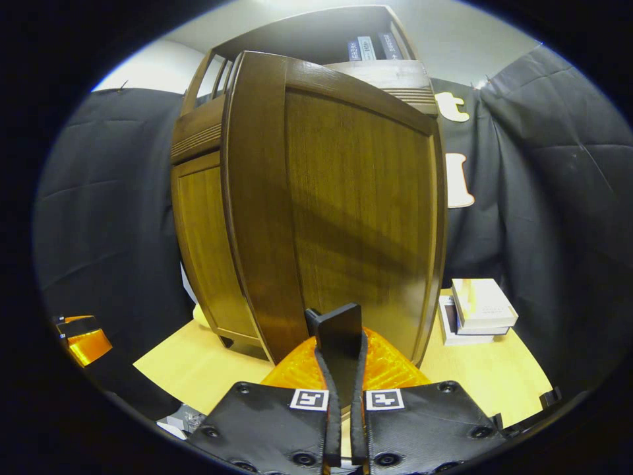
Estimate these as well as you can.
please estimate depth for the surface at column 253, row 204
10.3 centimetres
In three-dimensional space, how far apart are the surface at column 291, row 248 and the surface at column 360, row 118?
11.1 centimetres
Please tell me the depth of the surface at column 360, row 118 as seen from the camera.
12.5 centimetres
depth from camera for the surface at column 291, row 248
12.0 centimetres
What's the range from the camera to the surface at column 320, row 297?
13.6 centimetres
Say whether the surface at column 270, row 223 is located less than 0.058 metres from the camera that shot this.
No
